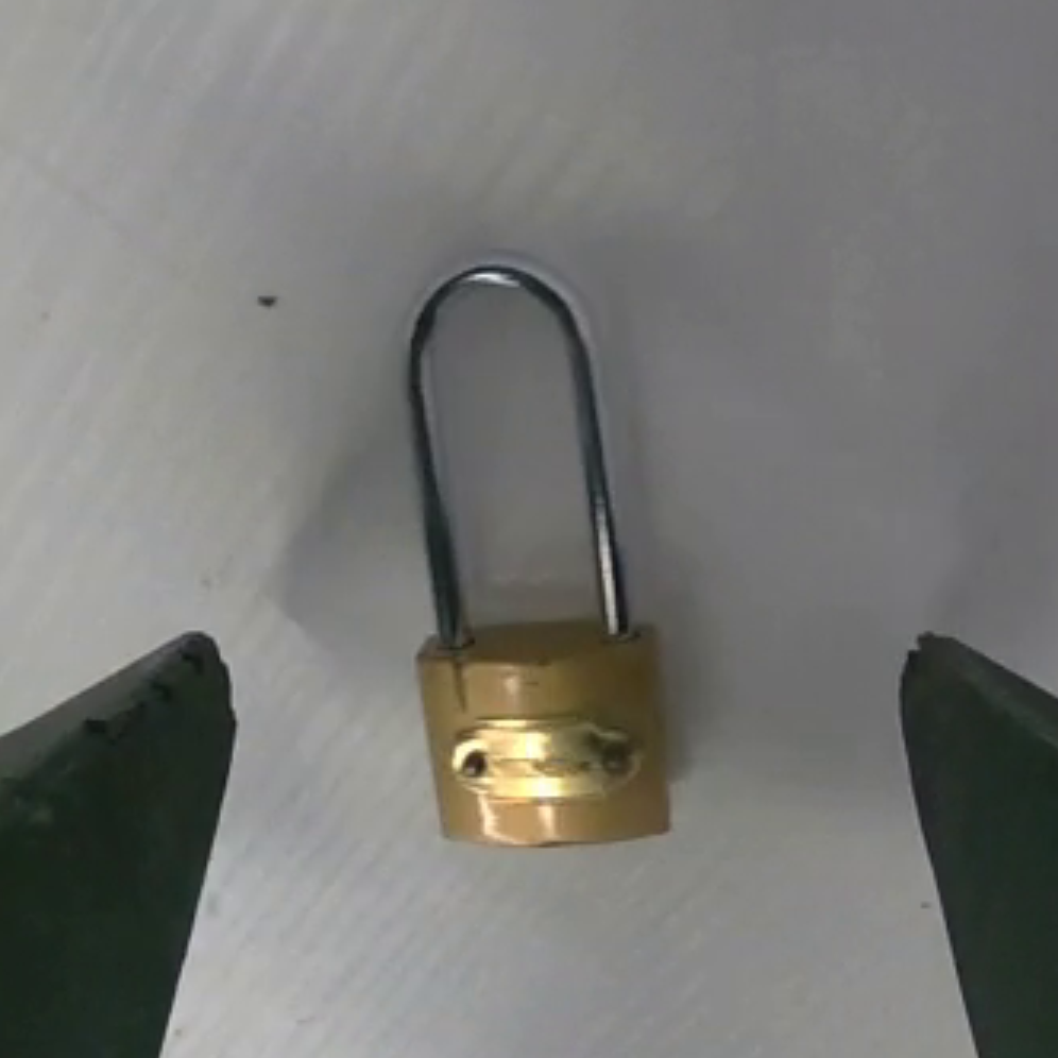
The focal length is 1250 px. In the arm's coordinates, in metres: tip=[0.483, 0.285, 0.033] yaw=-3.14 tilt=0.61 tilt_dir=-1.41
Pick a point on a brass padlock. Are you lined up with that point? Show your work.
Brass padlock: pixel (546, 712)
Where the gripper would land if lowered straight down: (569, 659)
Offset right in the picture ≈ -0.003 m
Offset up in the picture ≈ -0.006 m
Picture right, in the arm's axes = (cos(yaw), sin(yaw)) = (cos(-3.14), sin(-3.14)) = (-1.000, -0.002)
Picture up, in the arm's axes = (-sin(yaw), cos(yaw)) = (0.002, -1.000)
Move = offset right × picture right + offset up × picture up = -0.003 × (-1.000, -0.002) + (-0.006) × (0.002, -1.000) = (0.003, 0.006) m
Target = tip + move = (0.483, 0.285) + (0.003, 0.006) = (0.486, 0.291) m
Distance to move = √(0.003² + 0.006²) = 0.007 m
Lined up (within 0.02 m)? 0.007 < 0.02, so yes
